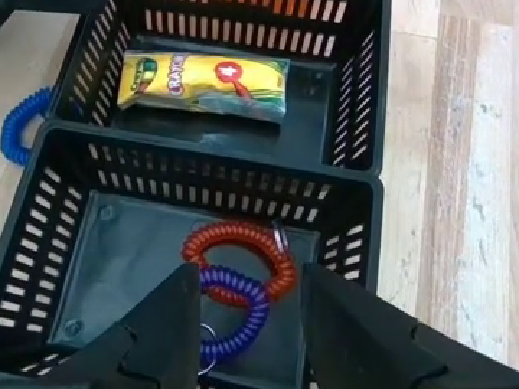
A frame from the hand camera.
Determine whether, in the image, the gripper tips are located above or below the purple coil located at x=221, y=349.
above
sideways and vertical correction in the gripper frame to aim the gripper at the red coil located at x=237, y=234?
0.6 cm right / 4.3 cm down
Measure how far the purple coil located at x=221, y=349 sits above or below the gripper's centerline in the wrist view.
8.7 cm down
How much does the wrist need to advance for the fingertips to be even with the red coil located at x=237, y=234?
approx. 11.9 cm
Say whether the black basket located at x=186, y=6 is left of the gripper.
yes
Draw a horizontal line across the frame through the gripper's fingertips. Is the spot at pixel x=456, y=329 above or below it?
below
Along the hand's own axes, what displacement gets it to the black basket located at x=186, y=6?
2.1 cm left / 6.7 cm up / 19.4 cm forward
